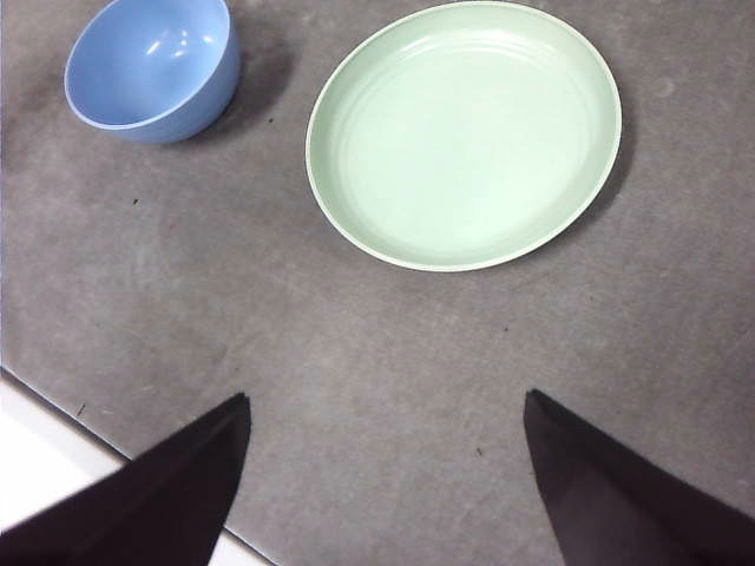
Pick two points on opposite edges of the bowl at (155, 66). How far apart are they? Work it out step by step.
True size ≈ 13.4 cm
Edges: (64, 71), (240, 71)
Size in pixels = 240 - 64 = 176 px
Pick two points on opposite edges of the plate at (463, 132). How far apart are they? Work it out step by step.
True size ≈ 20.0 cm
Edges: (305, 163), (621, 110)
Size in pixels = sqrt((621 - 305)^2 + (163 - 110)^2) = 320 px
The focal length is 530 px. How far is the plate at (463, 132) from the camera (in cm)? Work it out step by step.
Distance from the camera = focal length * true size / size in pixels = 530 * 20.0 / 320 = 33.1 cm
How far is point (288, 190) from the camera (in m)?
0.385
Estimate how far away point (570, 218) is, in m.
0.307
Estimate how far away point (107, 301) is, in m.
0.386
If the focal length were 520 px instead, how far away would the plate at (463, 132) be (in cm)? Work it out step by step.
Distance from the camera = focal length * true size / size in pixels = 520 * 20.0 / 320 = 32.5 cm
